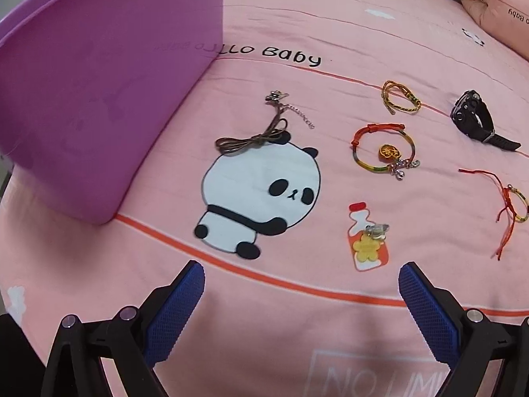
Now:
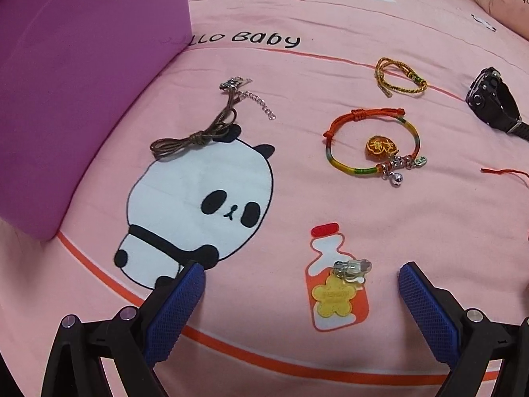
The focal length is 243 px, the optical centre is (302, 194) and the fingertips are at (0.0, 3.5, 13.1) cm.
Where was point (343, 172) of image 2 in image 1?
[365, 169]
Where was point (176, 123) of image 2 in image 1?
[232, 125]
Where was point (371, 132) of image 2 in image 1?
[382, 141]
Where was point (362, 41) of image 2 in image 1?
[370, 62]
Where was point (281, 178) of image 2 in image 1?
[325, 171]
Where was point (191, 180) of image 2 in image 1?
[256, 171]
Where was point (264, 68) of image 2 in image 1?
[296, 84]
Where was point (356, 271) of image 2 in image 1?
[380, 230]
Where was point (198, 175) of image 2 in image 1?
[261, 168]
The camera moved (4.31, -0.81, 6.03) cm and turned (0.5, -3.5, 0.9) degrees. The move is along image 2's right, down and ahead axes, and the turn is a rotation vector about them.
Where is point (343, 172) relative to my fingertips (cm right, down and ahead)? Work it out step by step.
In image 1: (365, 169)
Lens distortion: small
Corrected for the turn = (365, 169) rotated by (-0.5, 3.5, -0.9) degrees = (381, 170)
Parallax in x = 381 - 343 = 38 px
Pixels from centre = 381 - 302 = 79 px
Depth = (focal length × move right - pixels from centre × move ahead) / parallax = (243 × 4.31 - 79 × 6.03) / 38 = (1047.33 - 476.37) / 38 = 570.96 / 38 = 15.0 cm
Right of the camera = (x - centre x) × depth / focal length = (343 - 302) × 15.0 / 243 = 2.5 cm
Down from the camera = (y - centre y) × depth / focal length = (172 - 194) × 15.0 / 243 = -1.4 cm
From the fingertips = (right, down, depth) - fingertips = (2.5, -1.4, 15.0) - (0.0, 3.5, 13.1) = (2.5, -4.9, 1.9) cm
Is that point where the fingertips would close? no
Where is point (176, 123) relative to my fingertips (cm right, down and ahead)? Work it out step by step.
In image 1: (232, 125)
Lens distortion: too large to triangulate
Estimated depth ≈ 16.3 cm
Right of the camera ≈ -9.7 cm
Down from the camera ≈ -5.4 cm
From the fingertips = (right, down, depth) - fingertips = (-9.7, -5.4, 16.3) - (0.0, 3.5, 13.1) = (-9.7, -8.9, 3.2) cm
Is that point where the fingertips would close? no
